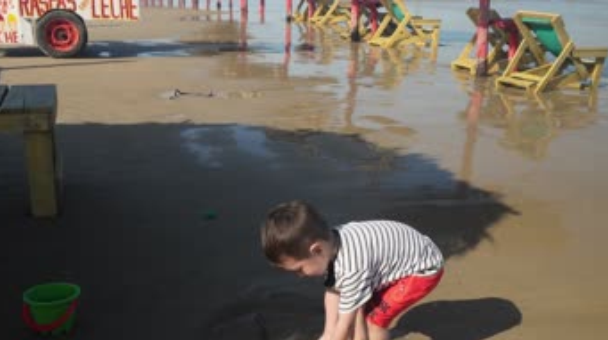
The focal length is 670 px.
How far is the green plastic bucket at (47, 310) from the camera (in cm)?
335.7
